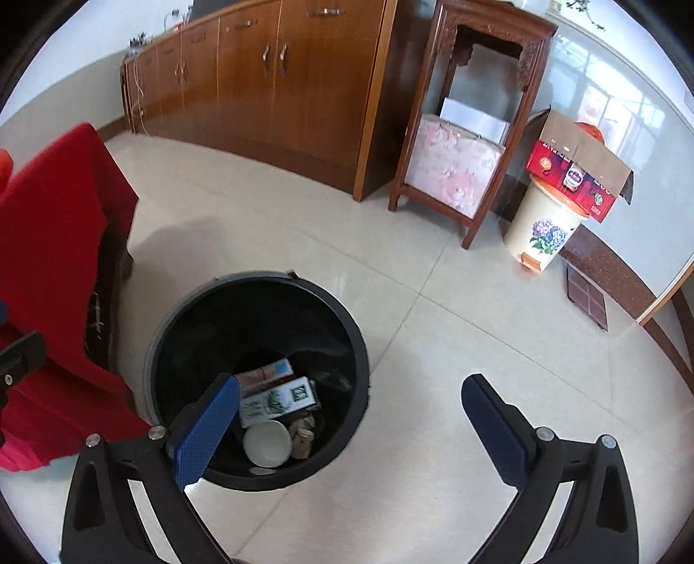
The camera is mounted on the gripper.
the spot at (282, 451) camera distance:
33.5 centimetres
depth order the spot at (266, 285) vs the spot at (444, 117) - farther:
The spot at (444, 117)
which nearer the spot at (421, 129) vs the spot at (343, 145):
The spot at (421, 129)
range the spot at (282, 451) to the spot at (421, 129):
85.5 centimetres
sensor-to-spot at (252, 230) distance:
73.8 centimetres
